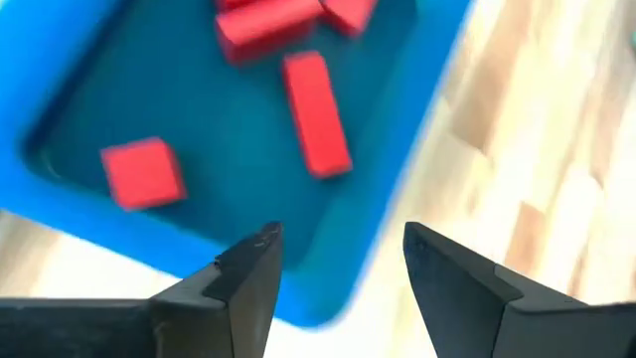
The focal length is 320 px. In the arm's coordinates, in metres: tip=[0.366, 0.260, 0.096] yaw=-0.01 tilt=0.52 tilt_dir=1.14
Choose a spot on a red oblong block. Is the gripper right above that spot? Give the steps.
Red oblong block: pixel (317, 113)
Going straight down, the gripper lands at: (300, 230)
Error right in the picture ≈ 0.007 m
Error up in the picture ≈ 0.073 m
Picture right, in the arm's axes = (cos(yaw), sin(yaw)) = (cos(-0.01), sin(-0.01)) = (1.000, -0.010)
Picture up, in the arm's axes = (-sin(yaw), cos(yaw)) = (0.010, 1.000)
Move = error right · picture right + error up · picture up = 0.007 · (1.000, -0.010) + 0.073 · (0.010, 1.000) = (0.008, 0.073) m
Target = tip + move = (0.366, 0.260) + (0.008, 0.073) = (0.374, 0.333) m
Length of the move = √(0.008² + 0.073²) = 0.073 m
Lined up (within 0.02 m)? 0.073 ≥ 0.02, so no
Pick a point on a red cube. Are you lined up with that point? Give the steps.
Red cube: pixel (142, 173)
Going straight down, the gripper lands at: (300, 230)
Error right in the picture ≈ -0.087 m
Error up in the picture ≈ 0.031 m
Picture right, in the arm's axes = (cos(yaw), sin(yaw)) = (cos(-0.01), sin(-0.01)) = (1.000, -0.010)
Picture up, in the arm's axes = (-sin(yaw), cos(yaw)) = (0.010, 1.000)
Move = error right · picture right + error up · picture up = -0.087 · (1.000, -0.010) + 0.031 · (0.010, 1.000) = (-0.087, 0.032) m
Target = tip + move = (0.366, 0.260) + (-0.087, 0.032) = (0.279, 0.292) m
Length of the move = √((-0.087)² + 0.032²) = 0.093 m
Lined up (within 0.02 m)? 0.093 ≥ 0.02, so no
